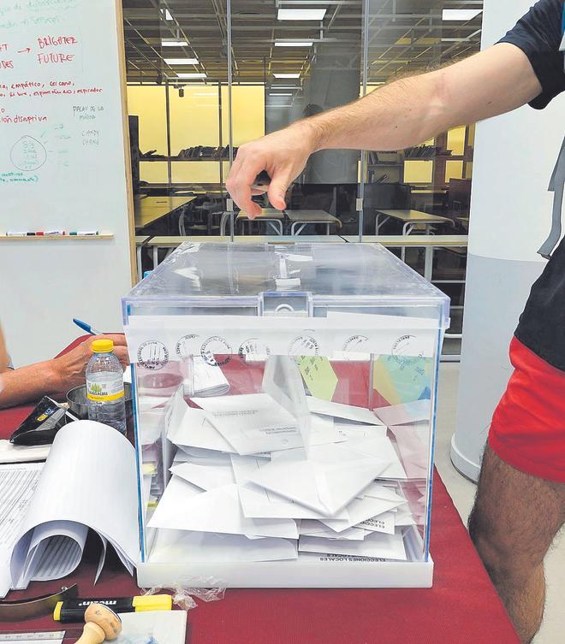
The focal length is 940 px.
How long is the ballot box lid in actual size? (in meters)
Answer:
about 0.371 m
